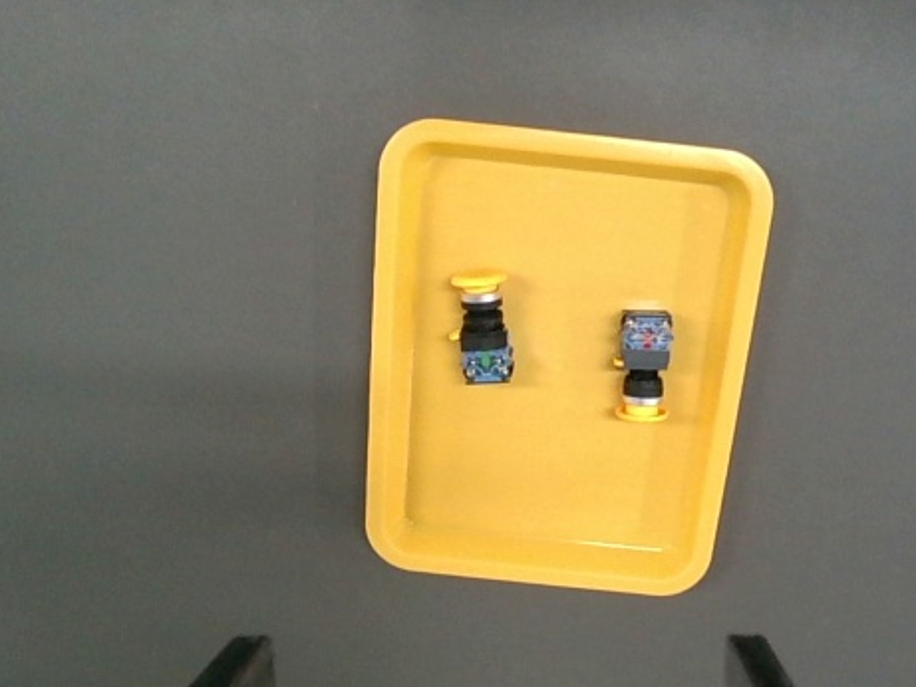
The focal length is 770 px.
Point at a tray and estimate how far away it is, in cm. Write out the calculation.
Location: (414, 469)
Endpoints: (531, 582), (581, 136)
Span in the image = √((581 − 531)² + (582 − 136)²) = 449 px
Real span ≈ 33.5 cm
Distance = focal length × real span ÷ span in the image = 770 × 33.5 ÷ 449 = 57.4 cm
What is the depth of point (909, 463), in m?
0.589
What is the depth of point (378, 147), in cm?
53.9
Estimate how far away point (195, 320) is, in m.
0.578
